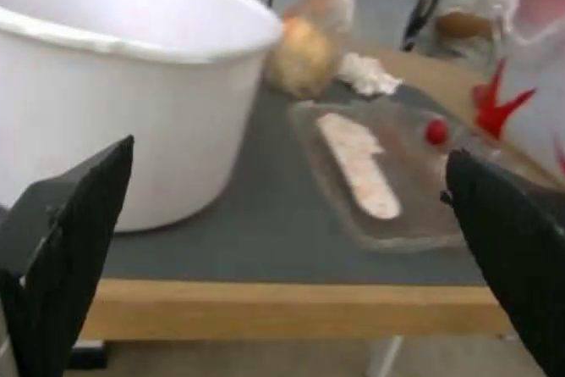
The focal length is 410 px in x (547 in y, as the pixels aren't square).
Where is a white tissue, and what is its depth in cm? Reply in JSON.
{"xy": [363, 73], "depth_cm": 55.8}
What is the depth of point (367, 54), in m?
0.774
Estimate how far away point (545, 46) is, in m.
0.466
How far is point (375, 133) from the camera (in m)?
0.445
